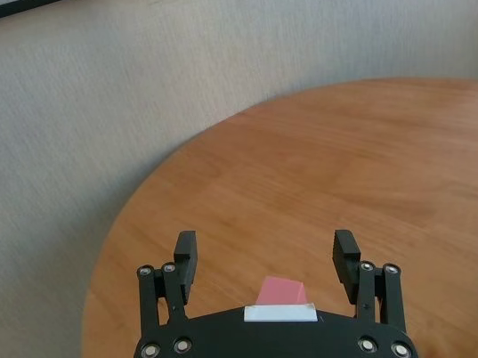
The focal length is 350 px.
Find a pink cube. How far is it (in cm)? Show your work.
Location: (283, 291)
Edge pixels: (260, 290), (304, 290)
Span in the image = 304 - 260 = 44 px
Actual span ≈ 3.3 cm
Distance from the camera = focal length * actual span / span in the image = 350 * 3.3 / 44 = 26.2 cm
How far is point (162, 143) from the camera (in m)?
0.538
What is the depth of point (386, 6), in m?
0.694
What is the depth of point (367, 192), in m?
0.366
